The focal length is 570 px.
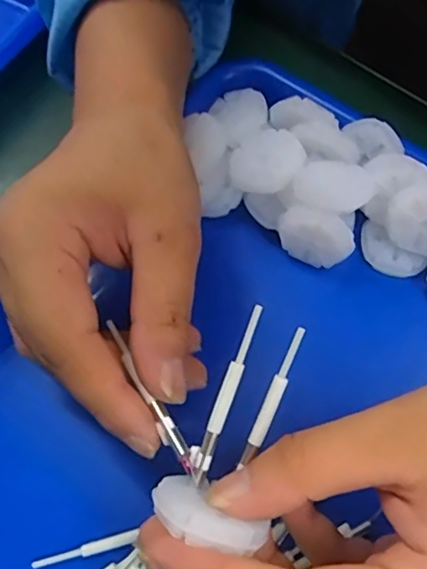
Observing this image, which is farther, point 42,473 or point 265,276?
point 265,276

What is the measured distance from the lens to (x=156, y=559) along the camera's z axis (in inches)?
6.54

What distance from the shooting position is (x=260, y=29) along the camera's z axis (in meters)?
0.38

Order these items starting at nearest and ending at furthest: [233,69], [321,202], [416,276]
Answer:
[321,202] → [416,276] → [233,69]

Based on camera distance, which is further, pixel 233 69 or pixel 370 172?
pixel 233 69

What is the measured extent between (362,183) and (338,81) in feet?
0.40

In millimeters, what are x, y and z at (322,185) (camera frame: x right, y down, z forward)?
(51, -46, 267)

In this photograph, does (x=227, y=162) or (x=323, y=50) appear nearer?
(x=227, y=162)

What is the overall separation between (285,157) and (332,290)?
2.91 inches

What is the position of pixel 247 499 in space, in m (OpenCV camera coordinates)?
(0.010, 0.065, 0.170)

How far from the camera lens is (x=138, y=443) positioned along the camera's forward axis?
19.4 cm

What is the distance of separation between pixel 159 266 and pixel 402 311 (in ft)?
0.48

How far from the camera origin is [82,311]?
0.631 ft

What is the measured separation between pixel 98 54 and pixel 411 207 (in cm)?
16.7

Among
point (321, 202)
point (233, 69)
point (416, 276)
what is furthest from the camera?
point (233, 69)

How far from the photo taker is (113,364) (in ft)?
0.64

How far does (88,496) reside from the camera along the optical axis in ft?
0.87

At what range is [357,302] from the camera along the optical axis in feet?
0.99

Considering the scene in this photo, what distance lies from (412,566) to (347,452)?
0.117ft

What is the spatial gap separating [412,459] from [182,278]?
0.330 ft

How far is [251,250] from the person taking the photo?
1.005ft

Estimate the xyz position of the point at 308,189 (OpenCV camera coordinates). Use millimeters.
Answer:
(45, -45, 268)

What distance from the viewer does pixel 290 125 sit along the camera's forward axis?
0.30m
